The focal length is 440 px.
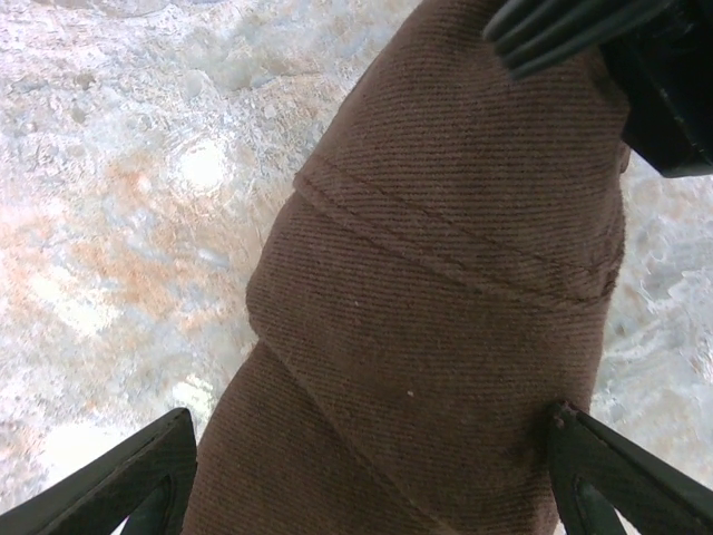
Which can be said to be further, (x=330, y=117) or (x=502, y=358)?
(x=330, y=117)

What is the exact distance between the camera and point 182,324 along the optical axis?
6.42 inches

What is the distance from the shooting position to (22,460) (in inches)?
6.07

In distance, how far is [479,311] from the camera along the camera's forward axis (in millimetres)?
91

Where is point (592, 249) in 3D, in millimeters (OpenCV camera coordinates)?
(49, -4, 93)

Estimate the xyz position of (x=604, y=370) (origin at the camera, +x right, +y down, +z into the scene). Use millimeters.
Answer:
(105, 44, 187)

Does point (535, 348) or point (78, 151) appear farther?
point (78, 151)

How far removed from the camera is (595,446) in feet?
0.241

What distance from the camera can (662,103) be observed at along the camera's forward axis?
0.076 metres

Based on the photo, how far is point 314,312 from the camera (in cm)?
10.2

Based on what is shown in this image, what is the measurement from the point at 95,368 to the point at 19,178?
74 millimetres

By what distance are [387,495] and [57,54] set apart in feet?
0.612

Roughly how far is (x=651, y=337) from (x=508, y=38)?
172 mm

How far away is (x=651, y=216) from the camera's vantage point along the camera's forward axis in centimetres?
19.3

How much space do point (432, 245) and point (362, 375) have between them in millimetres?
32

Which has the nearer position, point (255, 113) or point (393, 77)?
point (393, 77)

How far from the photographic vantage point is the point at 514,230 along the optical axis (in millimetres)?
90

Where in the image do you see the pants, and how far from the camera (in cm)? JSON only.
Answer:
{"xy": [447, 301], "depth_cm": 9.2}
